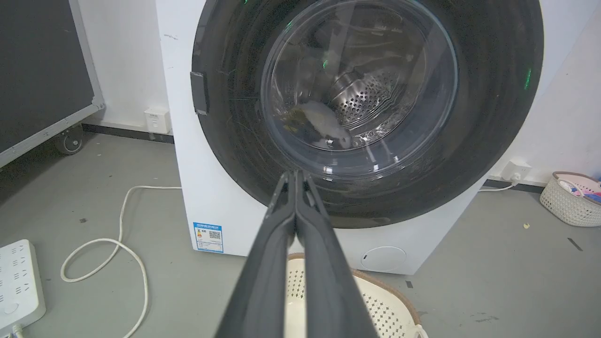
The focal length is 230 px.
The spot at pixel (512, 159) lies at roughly 1038 mm from the camera.
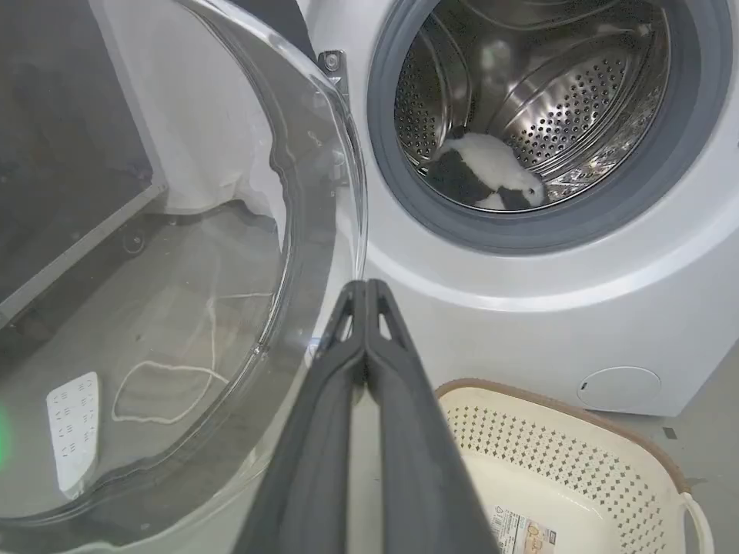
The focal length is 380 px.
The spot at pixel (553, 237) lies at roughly 447 mm from the camera.
